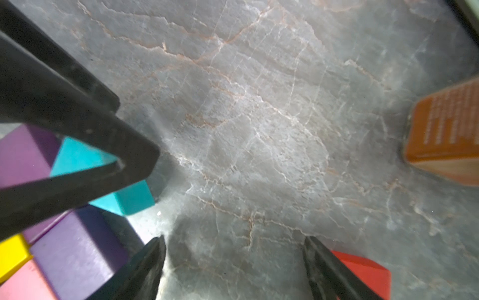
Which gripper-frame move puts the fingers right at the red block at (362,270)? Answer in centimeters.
6.5 cm right, 0.2 cm down, 1.1 cm back
